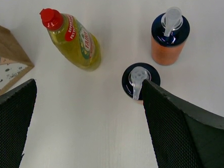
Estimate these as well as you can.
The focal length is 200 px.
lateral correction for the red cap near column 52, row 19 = left
